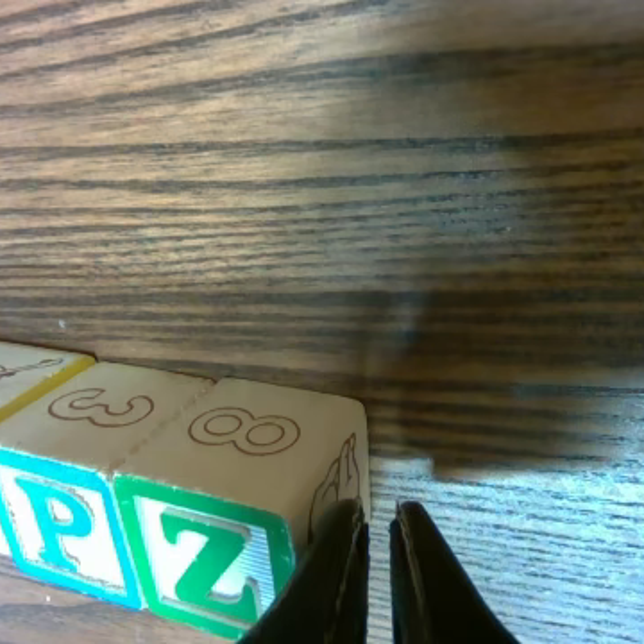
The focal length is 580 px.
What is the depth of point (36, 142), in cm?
10.5
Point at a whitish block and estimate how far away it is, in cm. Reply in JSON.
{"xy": [49, 455], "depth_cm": 9.1}
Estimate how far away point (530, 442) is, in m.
0.10
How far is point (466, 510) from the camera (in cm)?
10.6
